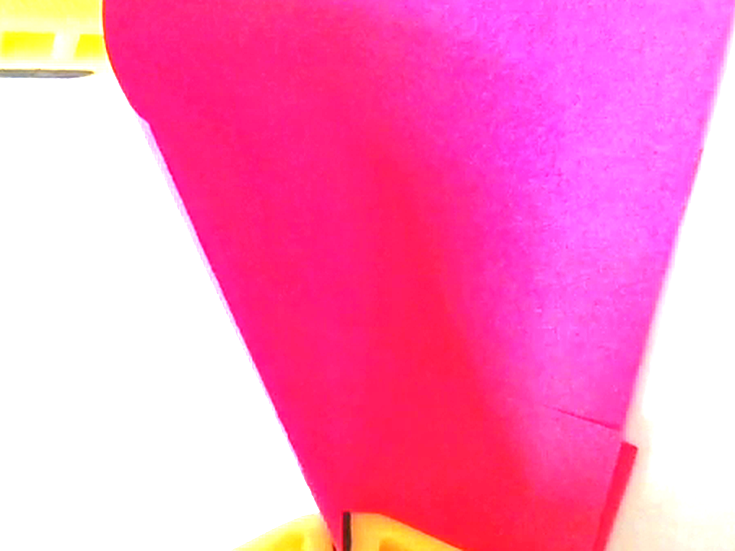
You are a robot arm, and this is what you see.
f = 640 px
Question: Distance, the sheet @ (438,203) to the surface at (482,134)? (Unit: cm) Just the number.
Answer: 1.1

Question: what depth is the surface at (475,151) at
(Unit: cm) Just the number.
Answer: 9.2

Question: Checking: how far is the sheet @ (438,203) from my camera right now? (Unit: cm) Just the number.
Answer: 9.3

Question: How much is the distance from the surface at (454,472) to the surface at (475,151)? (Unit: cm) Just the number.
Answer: 4.5

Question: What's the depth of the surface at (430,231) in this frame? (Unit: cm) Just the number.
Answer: 9.3

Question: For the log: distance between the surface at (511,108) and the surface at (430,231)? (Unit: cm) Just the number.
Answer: 2.0

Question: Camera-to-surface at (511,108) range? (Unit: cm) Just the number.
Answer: 9.0

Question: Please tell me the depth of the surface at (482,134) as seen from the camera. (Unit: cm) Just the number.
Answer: 9.2

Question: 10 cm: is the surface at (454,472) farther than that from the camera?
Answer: no

